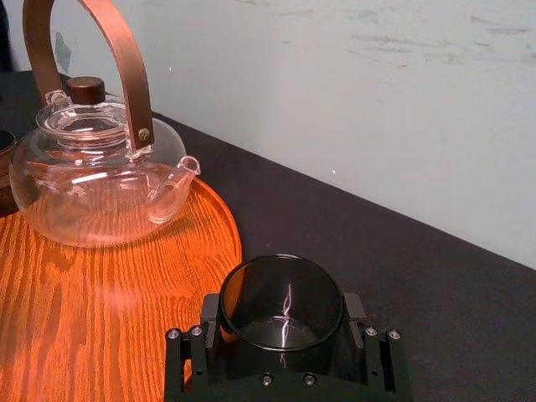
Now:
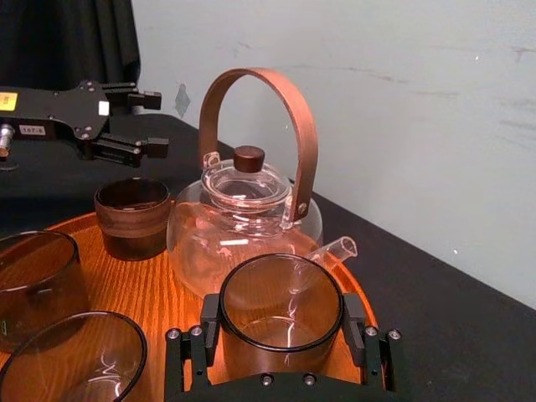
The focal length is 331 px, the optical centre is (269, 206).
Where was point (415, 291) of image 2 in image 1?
[291, 211]
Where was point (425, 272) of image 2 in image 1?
[304, 193]
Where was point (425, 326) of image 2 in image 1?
[293, 239]
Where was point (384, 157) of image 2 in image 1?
[261, 86]
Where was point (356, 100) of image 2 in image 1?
[227, 30]
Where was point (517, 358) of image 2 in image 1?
[371, 252]
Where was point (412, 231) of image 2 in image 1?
[295, 158]
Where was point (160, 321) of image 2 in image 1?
[13, 273]
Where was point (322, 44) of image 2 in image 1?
out of view
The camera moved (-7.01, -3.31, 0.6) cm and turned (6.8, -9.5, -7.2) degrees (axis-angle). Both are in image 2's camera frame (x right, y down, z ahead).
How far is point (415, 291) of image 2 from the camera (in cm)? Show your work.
Same point in image 1: (291, 211)
Lens distortion: small
Corrected for the turn = (291, 211) rotated by (-6.8, 9.5, 7.2) degrees = (344, 258)
Disparity in x = 344 - 415 = -71 px
Pixels from centre = 344 - 269 = 75 px
Depth = (focal length × move right - pixels from centre × move ahead) / disparity = (331 × (-7.01) - 75 × 0.6) / (-71) = (-2320.31 - 45) / (-71) = -2365.31 / (-71) = 33.3 cm
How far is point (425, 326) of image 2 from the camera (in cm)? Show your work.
Same point in image 1: (293, 239)
Lens distortion: small
Corrected for the turn = (293, 239) rotated by (-6.8, 9.5, 7.2) degrees = (343, 287)
Disparity in x = 343 - 425 = -82 px
Pixels from centre = 343 - 269 = 74 px
Depth = (focal length × move right - pixels from centre × move ahead) / disparity = (331 × (-7.01) - 74 × 0.6) / (-82) = (-2320.31 - 44.4) / (-82) = -2364.71 / (-82) = 28.8 cm
